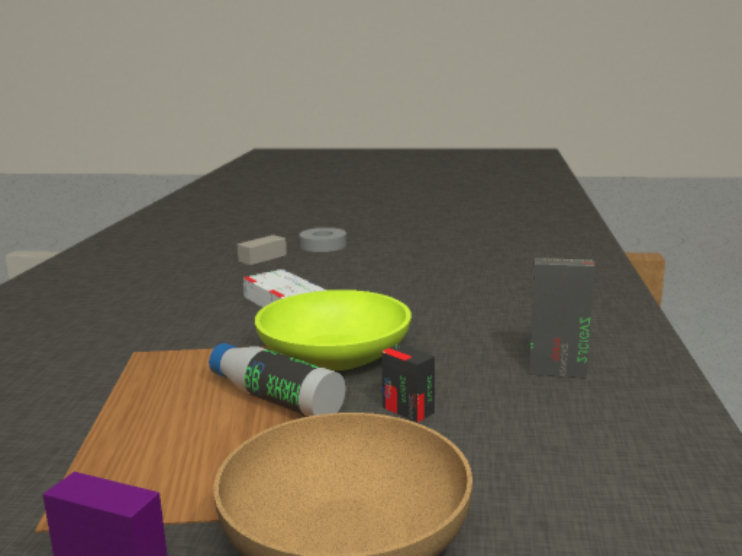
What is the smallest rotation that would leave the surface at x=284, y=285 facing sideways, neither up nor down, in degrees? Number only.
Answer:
90
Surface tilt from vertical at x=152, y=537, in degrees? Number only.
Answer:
0
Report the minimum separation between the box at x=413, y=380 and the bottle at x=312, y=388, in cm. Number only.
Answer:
3.2
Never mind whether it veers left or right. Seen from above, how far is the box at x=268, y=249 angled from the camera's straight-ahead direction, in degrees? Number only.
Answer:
45
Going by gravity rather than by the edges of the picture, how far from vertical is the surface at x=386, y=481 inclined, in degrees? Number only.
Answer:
58
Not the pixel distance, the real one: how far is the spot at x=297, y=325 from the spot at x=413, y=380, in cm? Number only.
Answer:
21.1
